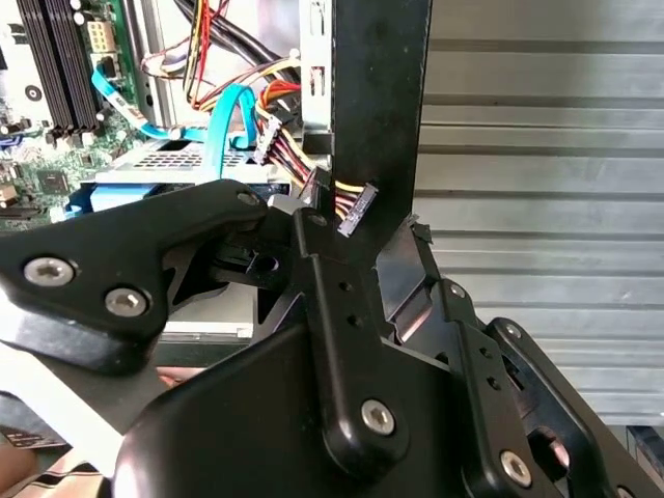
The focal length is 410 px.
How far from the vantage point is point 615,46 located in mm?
314

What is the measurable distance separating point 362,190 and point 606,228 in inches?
12.95

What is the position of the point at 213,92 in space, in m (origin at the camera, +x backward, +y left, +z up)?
(-0.271, 0.078, 0.102)

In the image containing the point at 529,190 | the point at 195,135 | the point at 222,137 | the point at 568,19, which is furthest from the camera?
the point at 529,190

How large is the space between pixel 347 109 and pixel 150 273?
0.118 m

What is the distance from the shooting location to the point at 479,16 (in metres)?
0.306

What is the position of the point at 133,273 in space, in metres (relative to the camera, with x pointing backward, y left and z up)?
(-0.073, 0.035, -0.005)

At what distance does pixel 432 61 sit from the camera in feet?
1.055

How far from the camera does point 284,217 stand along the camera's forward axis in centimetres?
12.8

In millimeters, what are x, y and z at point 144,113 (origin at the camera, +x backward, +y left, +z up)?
(-329, 150, 108)

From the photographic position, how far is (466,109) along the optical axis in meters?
0.338

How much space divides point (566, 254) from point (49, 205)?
19.15 inches

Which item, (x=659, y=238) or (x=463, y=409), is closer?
(x=463, y=409)

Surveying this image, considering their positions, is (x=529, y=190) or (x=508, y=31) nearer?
(x=508, y=31)

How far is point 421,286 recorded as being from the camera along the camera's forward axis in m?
0.135

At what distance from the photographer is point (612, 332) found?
0.442 metres

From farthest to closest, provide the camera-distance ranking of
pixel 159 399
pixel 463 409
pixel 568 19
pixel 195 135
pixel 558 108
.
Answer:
1. pixel 558 108
2. pixel 568 19
3. pixel 195 135
4. pixel 463 409
5. pixel 159 399

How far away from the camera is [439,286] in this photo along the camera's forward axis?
13.2 centimetres

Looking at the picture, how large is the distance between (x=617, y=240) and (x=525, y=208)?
0.101 m

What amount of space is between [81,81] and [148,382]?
32.4 cm

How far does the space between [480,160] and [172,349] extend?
0.942ft

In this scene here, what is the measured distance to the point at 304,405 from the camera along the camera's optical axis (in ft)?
0.223
